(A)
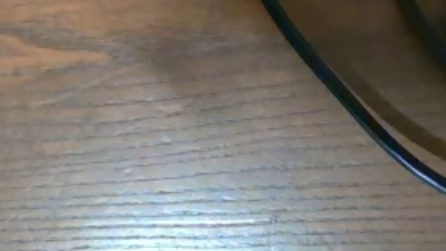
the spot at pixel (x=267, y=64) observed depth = 16.5 cm
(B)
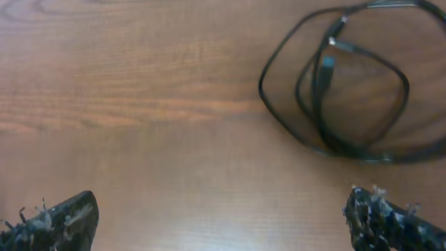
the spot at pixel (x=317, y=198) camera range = 25.6 cm
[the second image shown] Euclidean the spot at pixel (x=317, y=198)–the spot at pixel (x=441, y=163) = 12.0 cm
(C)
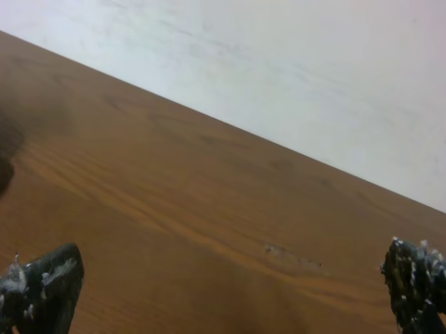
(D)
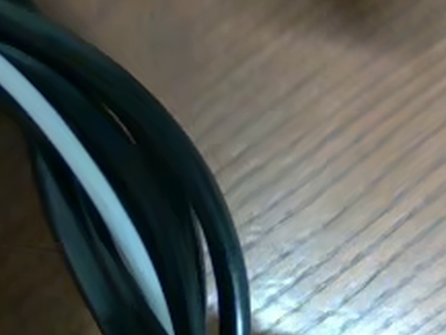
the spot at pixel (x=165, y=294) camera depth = 10.1 cm
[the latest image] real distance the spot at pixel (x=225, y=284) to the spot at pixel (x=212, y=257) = 0.5 cm
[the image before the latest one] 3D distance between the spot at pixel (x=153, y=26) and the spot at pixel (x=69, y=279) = 57.5 cm
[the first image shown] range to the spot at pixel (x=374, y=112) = 16.3 cm
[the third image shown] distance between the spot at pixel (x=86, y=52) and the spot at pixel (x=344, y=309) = 65.0 cm
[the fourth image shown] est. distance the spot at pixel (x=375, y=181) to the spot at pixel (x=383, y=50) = 2.6 cm
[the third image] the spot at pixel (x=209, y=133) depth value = 55.3 cm
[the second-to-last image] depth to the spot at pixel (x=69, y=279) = 8.7 cm
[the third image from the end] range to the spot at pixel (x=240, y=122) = 29.8 cm
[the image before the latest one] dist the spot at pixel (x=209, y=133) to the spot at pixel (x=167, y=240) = 27.5 cm
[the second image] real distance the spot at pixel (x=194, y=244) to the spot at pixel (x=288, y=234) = 10.3 cm
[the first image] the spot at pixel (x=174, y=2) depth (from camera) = 16.6 cm
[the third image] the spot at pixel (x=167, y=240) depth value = 31.7 cm
